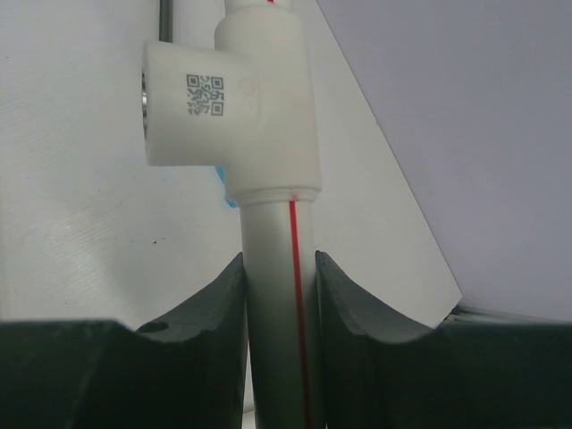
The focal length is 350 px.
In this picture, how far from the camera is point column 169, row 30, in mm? 481 millimeters
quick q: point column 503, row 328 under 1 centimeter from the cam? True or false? False
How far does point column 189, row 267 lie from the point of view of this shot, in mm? 477 millimeters
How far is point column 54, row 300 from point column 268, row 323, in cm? 40.2 centimeters
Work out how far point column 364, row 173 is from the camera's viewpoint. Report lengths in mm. 636 millimeters
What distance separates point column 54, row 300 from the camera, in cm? 40.2 centimeters
